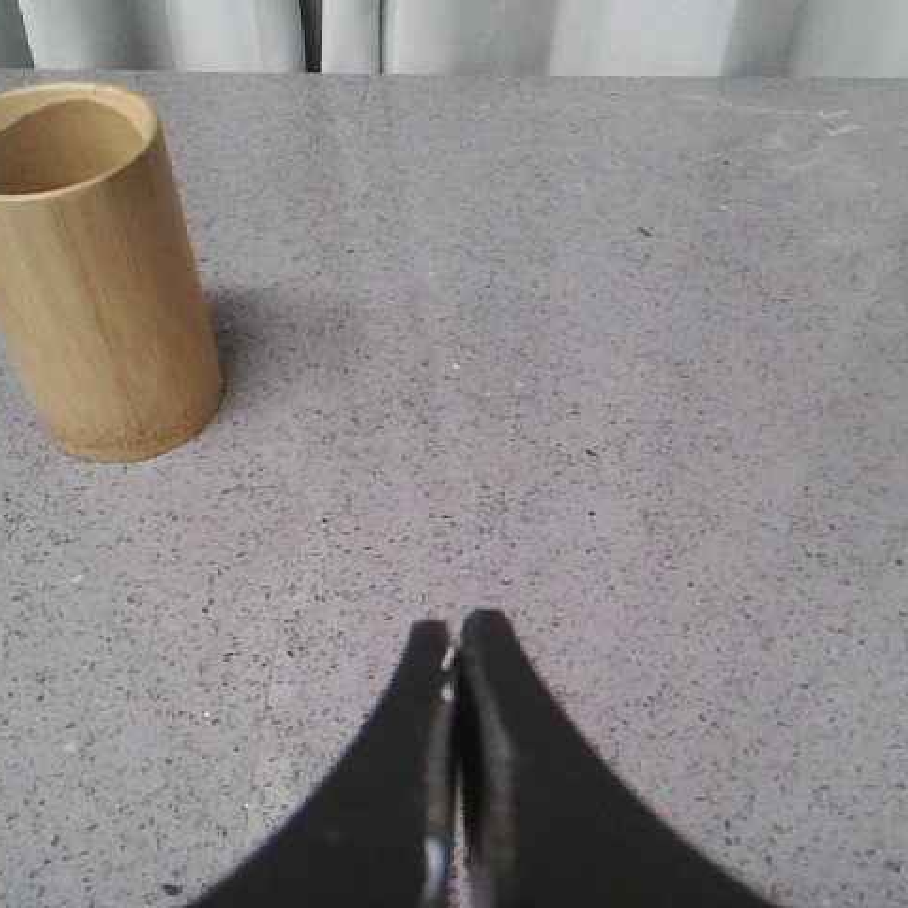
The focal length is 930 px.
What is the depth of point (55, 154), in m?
0.352
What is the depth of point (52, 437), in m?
0.398
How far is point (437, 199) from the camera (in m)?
0.541
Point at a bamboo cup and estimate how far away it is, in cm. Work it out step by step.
Location: (50, 174)
Opposite edges: (17, 89), (177, 443)
Span in the image = sqrt((177 - 17)**2 + (443 - 89)**2) = 388 px
True span ~ 14.5 cm
Depth = focal length * true span / span in the image = 930 * 14.5 / 388 = 34.8 cm
